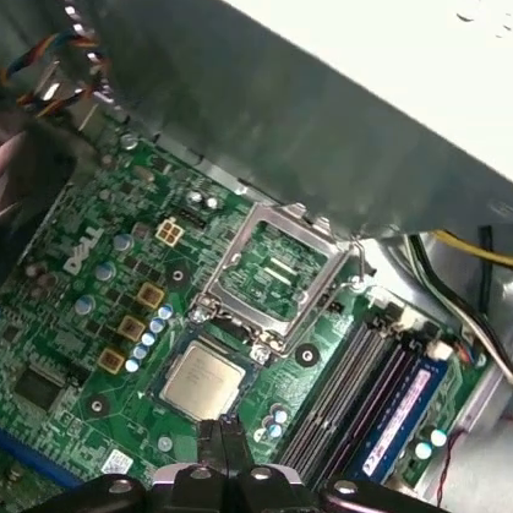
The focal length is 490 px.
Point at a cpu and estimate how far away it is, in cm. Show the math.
Position in the image: (205, 378)
Opposite edges: (173, 363), (232, 402)
Size in the image = √((232 - 173)² + (402 - 363)²) = 71 px
True size ≈ 3.4 cm
Depth = focal length × true size / size in the image = 490 × 3.4 / 71 = 23.5 cm
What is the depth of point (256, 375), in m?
0.237
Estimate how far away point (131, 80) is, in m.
0.195
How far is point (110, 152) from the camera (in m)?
0.241
